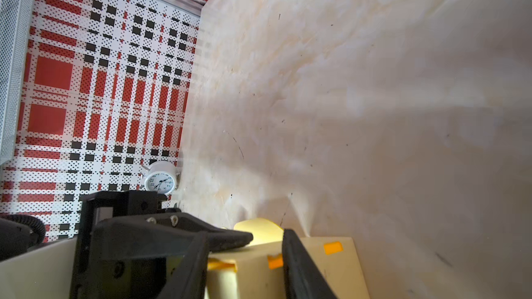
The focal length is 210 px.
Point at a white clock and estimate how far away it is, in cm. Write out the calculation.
Location: (160, 182)
Opposite edges: (145, 177), (177, 177)
Apparent size = 177 − 145 = 32 px
True size ≈ 8.1 cm
Distance from the camera = focal length × true size / apparent size = 210 × 8.1 / 32 = 53.2 cm
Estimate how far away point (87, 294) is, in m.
0.11
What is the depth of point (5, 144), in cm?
47.1
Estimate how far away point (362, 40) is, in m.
0.15
